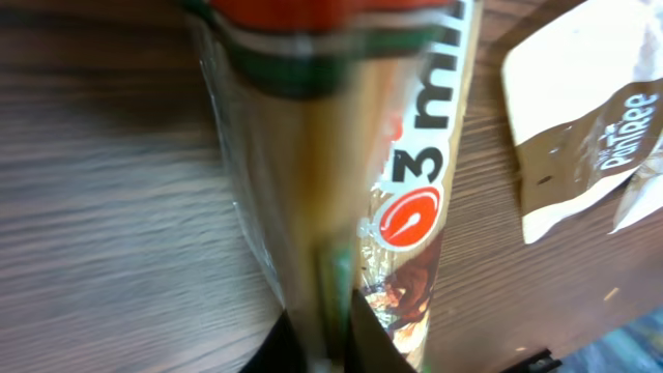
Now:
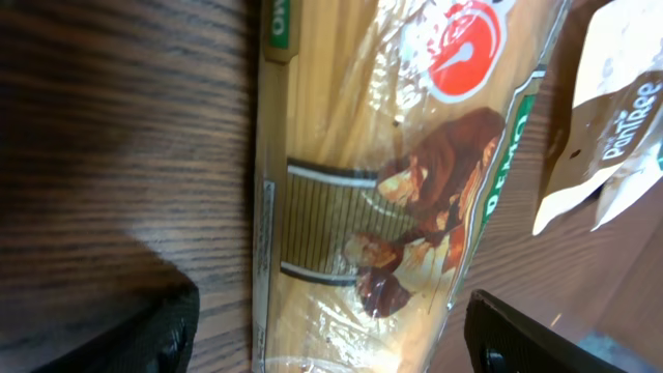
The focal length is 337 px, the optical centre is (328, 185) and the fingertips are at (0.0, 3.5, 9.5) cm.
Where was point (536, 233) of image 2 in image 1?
[531, 241]
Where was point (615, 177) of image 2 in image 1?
[639, 177]
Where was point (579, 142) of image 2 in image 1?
[544, 170]
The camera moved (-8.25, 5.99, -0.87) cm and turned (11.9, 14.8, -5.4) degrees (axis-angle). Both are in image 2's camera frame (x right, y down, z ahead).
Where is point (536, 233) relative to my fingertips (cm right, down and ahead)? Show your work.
Same point in image 1: (531, 241)
Lens distortion: small
Corrected for the turn = (531, 241) rotated by (-11.9, -14.8, 5.4) degrees = (426, 321)
Disparity in x = 426 - 536 = -110 px
Pixels from centre = 426 - 328 = 98 px
Depth = (focal length * move right - pixels from centre * move ahead) / disparity = (337 * (-8.25) - 98 * (-0.87)) / (-110) = (-2780.25 - (-85.26)) / (-110) = -2694.99 / (-110) = 24.5 cm
Right of the camera = (x - centre x) * depth / focal length = (536 - 328) * 24.5 / 337 = 15.1 cm
Down from the camera = (y - centre y) * depth / focal length = (233 - 185) * 24.5 / 337 = 3.5 cm
Offset = (right, down, depth) - fingertips = (15.1, 3.5, 24.5) - (0.0, 3.5, 9.5) = (15.1, 0.0, 15.0) cm
Between the fingers? no
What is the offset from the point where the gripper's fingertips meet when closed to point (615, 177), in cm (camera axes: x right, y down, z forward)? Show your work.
Same point in image 1: (639, 177)
Lens distortion: small
Corrected for the turn = (639, 177) rotated by (-11.9, -14.8, 5.4) degrees = (508, 265)
Disparity in x = 508 - 615 = -107 px
Pixels from centre = 508 - 328 = 180 px
Depth = (focal length * move right - pixels from centre * move ahead) / disparity = (337 * (-8.25) - 180 * (-0.87)) / (-107) = (-2780.25 - (-156.6)) / (-107) = -2623.65 / (-107) = 24.5 cm
Right of the camera ~ 21.2 cm
Down from the camera ~ -0.5 cm
Offset = (right, down, depth) - fingertips = (21.2, -0.5, 24.5) - (0.0, 3.5, 9.5) = (21.2, -4.0, 15.0) cm
Between the fingers? no
